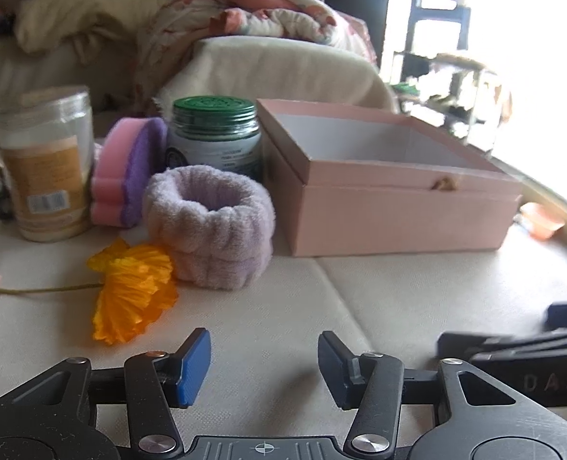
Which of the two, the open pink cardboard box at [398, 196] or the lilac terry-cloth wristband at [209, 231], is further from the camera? The open pink cardboard box.
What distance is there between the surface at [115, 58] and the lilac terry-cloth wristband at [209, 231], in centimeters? Around 91.8 centimeters.
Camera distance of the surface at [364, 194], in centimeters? Around 22.3 centimeters.
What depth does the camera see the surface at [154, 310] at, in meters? Around 0.167 meters.
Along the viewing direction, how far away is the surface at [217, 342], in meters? Around 0.167 meters.
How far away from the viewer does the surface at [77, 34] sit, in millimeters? Around 760 millimeters.
